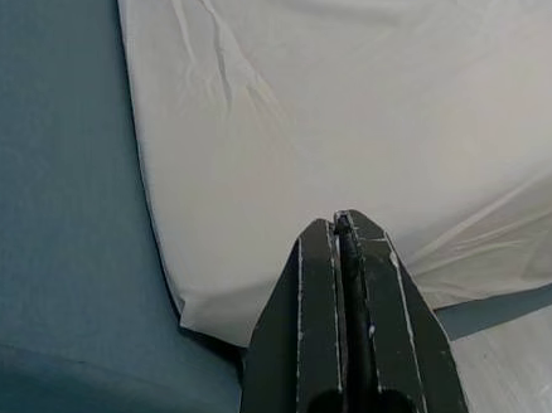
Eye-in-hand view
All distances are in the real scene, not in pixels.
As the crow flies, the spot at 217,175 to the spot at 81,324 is 0.23 m.
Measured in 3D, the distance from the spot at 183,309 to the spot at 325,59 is 0.33 m.
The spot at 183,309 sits 0.54 m from the camera.
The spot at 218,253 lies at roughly 0.53 m from the camera.
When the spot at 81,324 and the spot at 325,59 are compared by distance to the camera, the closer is the spot at 81,324.
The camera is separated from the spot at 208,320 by 0.54 m.
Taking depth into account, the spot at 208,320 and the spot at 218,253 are 0.07 m apart.
